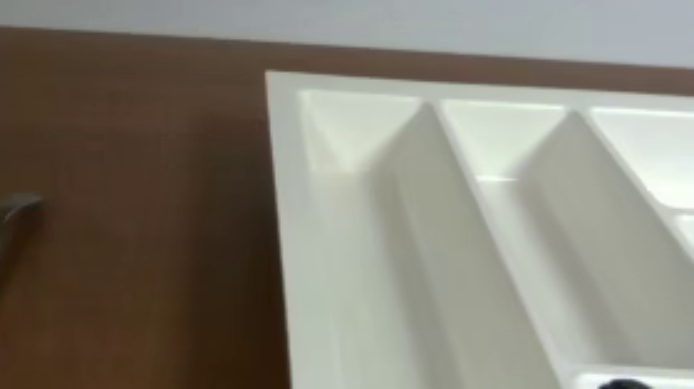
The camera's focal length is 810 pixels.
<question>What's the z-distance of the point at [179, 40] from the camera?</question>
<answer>Approximately 59.9 centimetres</answer>
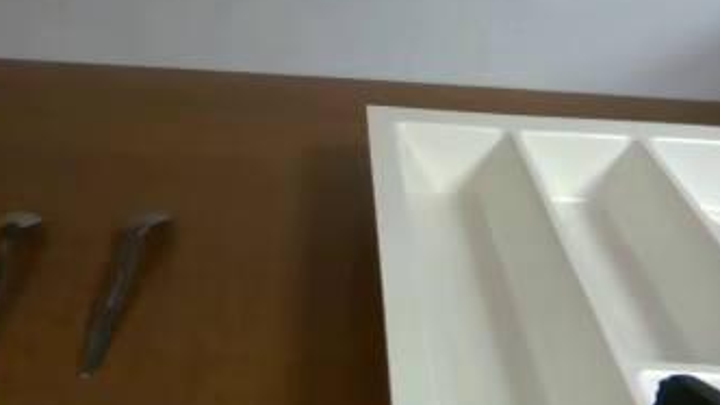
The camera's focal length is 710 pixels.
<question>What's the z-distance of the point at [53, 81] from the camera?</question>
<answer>Approximately 56.7 centimetres</answer>
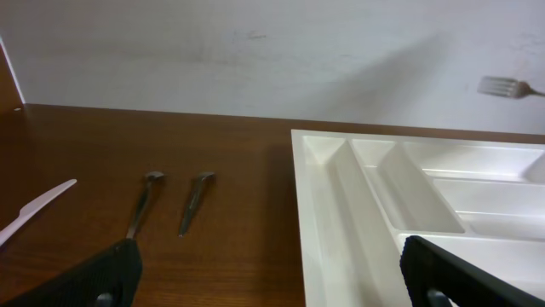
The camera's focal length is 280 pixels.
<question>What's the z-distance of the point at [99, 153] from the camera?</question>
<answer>Approximately 45.6 centimetres</answer>
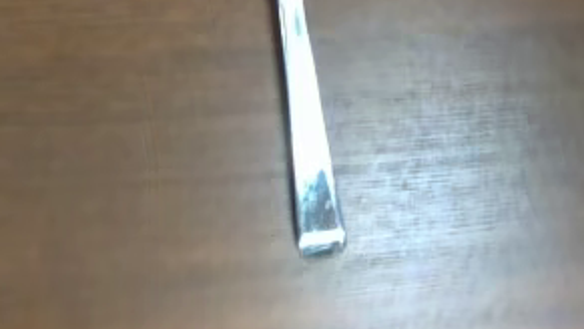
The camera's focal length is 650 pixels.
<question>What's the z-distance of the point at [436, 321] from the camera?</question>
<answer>Approximately 29.5 centimetres</answer>
